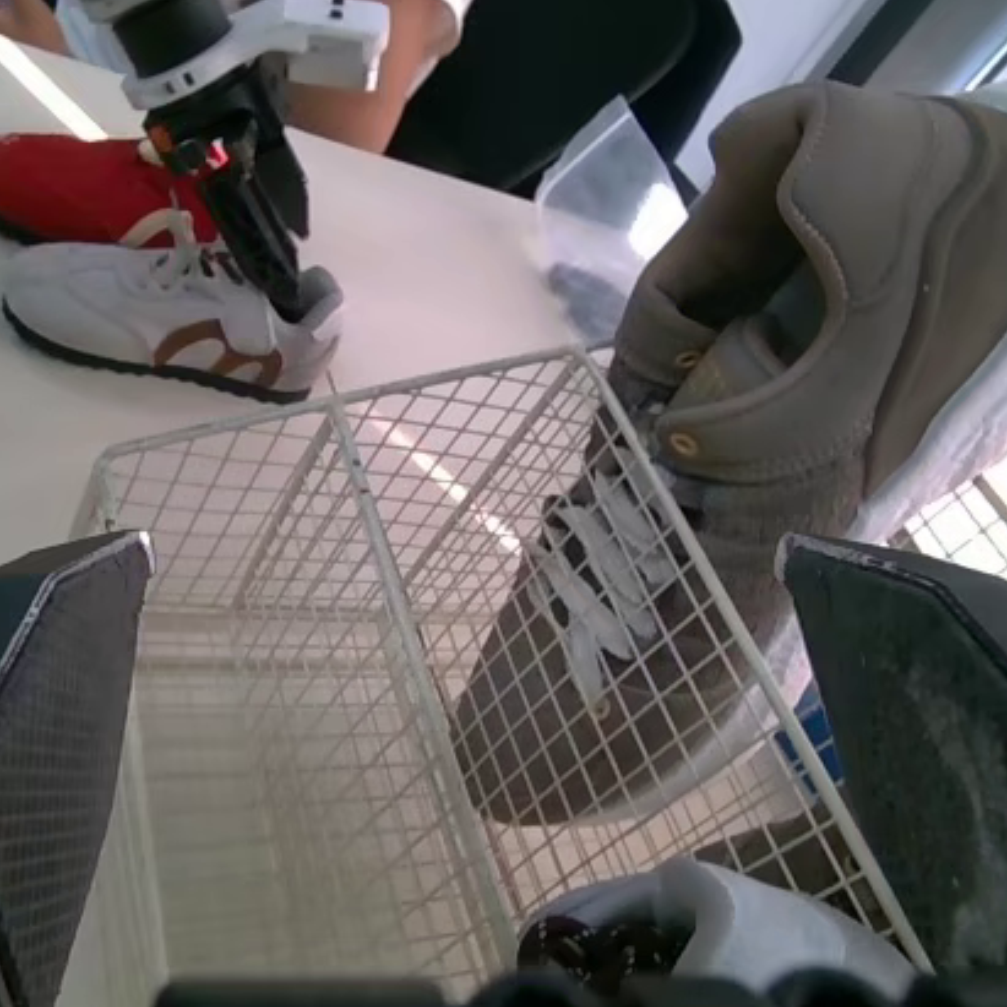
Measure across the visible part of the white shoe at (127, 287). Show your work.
Real span ≈ 15.5 cm
Endpoints: (12, 265), (339, 329)
Apparent span = √((339 − 12)² + (329 − 265)²) = 333 px
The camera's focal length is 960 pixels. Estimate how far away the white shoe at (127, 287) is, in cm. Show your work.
Depth = focal length × real span / apparent span = 960 × 15.5 / 333 = 44.7 cm
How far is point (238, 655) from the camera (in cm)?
39.6
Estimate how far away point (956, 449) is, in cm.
24.9
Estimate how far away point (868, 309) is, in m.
0.220
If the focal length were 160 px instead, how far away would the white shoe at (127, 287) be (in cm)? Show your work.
Depth = focal length × real span / apparent span = 160 × 15.5 / 333 = 7.4 cm
